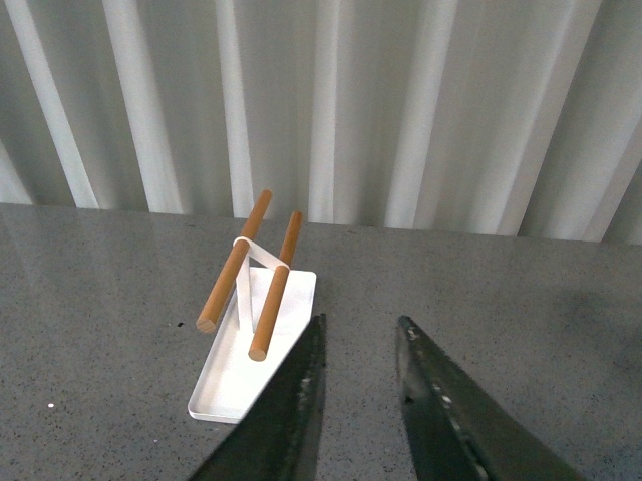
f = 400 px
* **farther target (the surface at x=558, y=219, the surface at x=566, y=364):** The surface at x=558, y=219.
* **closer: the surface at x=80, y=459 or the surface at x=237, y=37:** The surface at x=80, y=459.
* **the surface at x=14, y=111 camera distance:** 0.674 metres.
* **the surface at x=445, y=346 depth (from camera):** 0.484 metres.
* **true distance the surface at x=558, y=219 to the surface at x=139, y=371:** 0.717 metres.
